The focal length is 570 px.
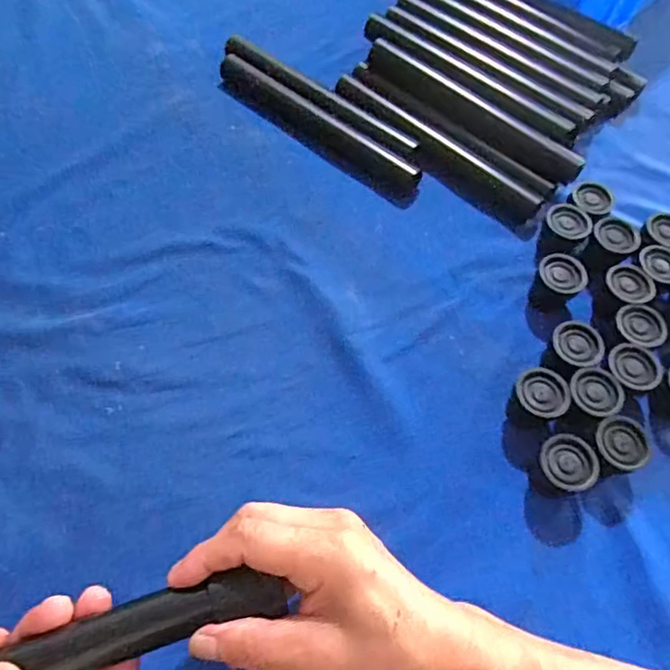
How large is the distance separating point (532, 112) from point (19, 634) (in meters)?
0.52

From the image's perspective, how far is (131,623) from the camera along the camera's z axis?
0.28 meters

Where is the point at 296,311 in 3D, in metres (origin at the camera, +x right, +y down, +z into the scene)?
(-0.029, -0.018, 0.428)

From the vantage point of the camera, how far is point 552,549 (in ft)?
1.18

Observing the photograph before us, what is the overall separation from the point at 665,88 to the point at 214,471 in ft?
1.87

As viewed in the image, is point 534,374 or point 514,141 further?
point 514,141

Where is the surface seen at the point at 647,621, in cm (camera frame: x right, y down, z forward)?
(18.5, 17.0, 33.9)

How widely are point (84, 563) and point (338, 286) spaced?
25.0cm

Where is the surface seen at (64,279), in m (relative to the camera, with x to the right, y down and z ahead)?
(-0.204, -0.042, 0.431)

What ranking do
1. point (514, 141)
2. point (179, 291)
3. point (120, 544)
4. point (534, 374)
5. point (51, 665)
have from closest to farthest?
point (51, 665) → point (120, 544) → point (534, 374) → point (179, 291) → point (514, 141)

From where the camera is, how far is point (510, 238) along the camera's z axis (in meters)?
0.47

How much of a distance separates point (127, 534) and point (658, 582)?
32.7 centimetres

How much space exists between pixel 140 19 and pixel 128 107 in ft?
0.41

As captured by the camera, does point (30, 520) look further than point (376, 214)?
No

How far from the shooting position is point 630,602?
343mm

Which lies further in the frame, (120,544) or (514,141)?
(514,141)

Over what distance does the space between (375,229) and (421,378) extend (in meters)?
0.13

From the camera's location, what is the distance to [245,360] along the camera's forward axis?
1.355ft

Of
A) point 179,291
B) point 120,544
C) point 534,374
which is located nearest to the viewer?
point 120,544

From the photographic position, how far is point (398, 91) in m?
0.53

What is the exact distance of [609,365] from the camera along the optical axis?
38.8 centimetres

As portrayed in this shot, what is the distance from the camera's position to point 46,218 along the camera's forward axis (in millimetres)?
460

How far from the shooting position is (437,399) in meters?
0.40
